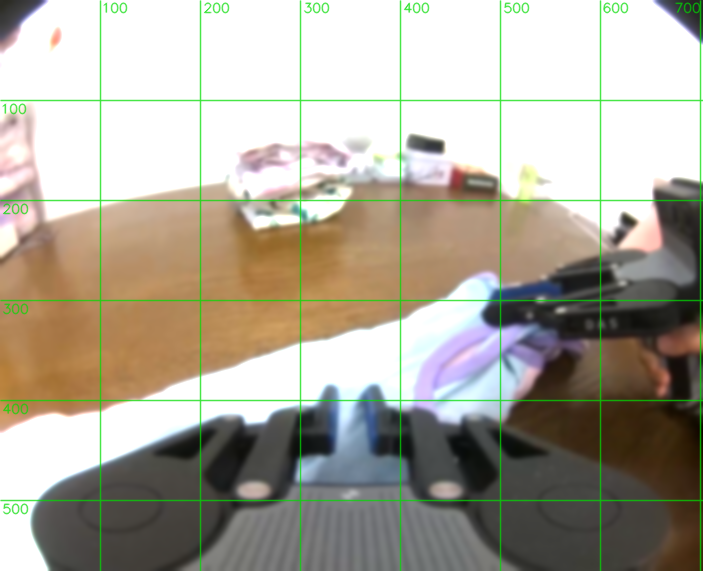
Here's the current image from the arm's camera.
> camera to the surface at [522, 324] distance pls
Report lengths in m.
0.21
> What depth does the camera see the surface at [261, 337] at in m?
0.22
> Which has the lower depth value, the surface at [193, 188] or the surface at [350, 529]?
surface at [350, 529]
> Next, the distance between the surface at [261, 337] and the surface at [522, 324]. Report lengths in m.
0.18
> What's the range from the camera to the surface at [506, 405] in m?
0.17
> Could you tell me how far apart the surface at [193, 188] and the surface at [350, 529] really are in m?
0.60
